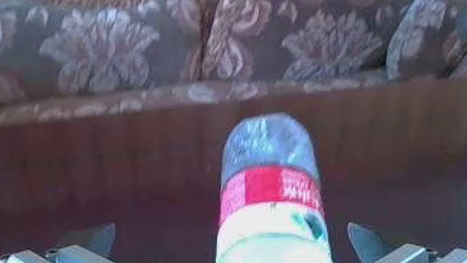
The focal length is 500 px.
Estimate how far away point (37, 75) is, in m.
1.322
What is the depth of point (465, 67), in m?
1.153
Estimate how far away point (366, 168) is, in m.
0.390
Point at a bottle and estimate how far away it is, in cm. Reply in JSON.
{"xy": [271, 234], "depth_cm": 25.8}
